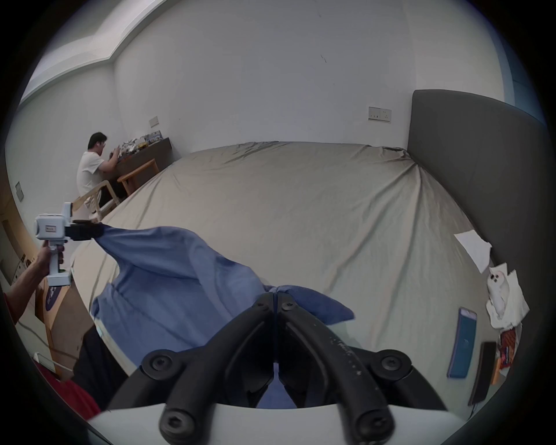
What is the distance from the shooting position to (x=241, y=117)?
1.146 m

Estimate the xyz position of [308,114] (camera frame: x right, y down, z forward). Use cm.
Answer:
(22.1, -79.7, 102.0)

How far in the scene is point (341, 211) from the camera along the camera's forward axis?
1.565 feet

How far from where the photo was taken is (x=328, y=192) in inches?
22.27

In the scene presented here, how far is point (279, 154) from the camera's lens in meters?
0.956

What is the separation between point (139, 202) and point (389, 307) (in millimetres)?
1181

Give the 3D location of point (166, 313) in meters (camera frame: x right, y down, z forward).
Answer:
(-0.213, 0.172, 0.235)

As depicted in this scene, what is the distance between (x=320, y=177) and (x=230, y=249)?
0.474m

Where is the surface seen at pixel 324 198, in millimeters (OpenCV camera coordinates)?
(155, -82, 537)

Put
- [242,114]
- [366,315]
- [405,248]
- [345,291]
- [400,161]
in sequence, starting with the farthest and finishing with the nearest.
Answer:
[242,114]
[400,161]
[405,248]
[345,291]
[366,315]

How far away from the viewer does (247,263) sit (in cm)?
37.1

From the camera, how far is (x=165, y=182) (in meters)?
0.902

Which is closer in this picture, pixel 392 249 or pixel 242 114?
pixel 392 249

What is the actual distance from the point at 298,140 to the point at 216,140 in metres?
0.751

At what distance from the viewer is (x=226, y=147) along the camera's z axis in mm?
1311

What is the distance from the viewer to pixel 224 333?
0.194ft

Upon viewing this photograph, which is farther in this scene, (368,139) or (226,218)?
(368,139)

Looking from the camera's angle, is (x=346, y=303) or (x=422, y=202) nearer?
(x=346, y=303)

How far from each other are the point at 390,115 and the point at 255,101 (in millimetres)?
1016

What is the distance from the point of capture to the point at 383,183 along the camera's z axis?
58.5cm

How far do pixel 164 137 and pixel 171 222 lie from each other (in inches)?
61.77

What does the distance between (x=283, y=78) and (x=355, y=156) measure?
30.11 inches

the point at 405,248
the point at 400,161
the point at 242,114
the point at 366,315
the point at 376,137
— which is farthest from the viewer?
the point at 242,114
